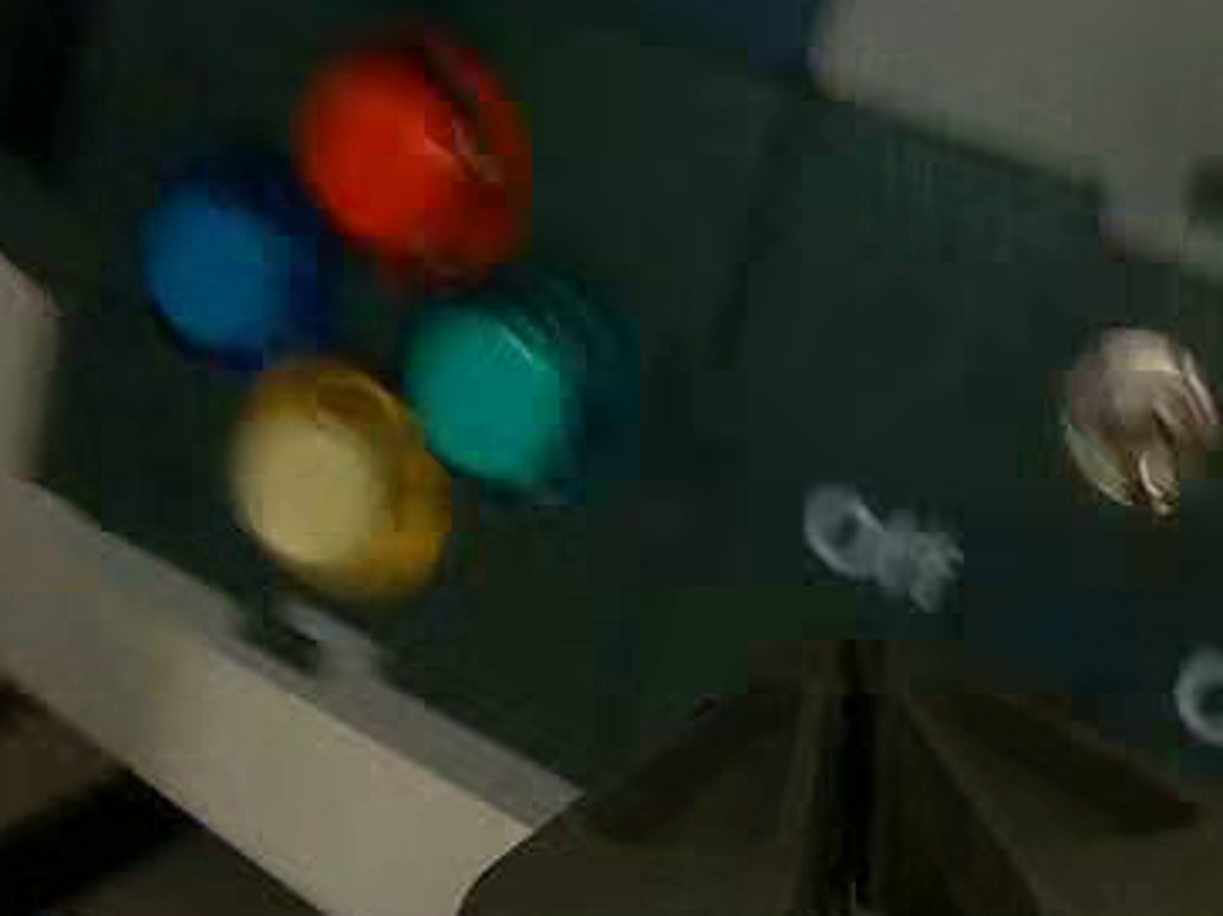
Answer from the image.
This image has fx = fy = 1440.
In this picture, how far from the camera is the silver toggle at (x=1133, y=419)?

162 mm

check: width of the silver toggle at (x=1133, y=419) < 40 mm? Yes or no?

yes

